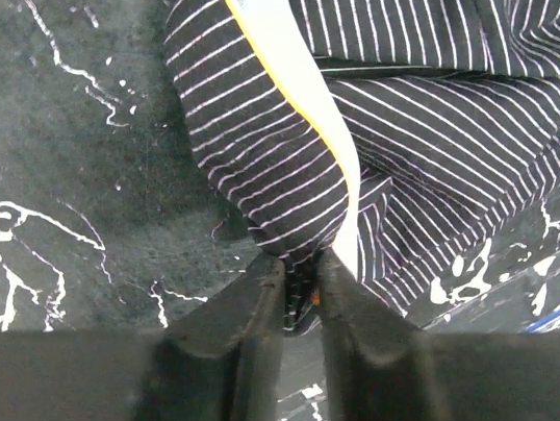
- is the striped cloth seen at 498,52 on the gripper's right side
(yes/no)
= Yes.
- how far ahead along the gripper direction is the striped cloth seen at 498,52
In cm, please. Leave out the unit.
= 5.8
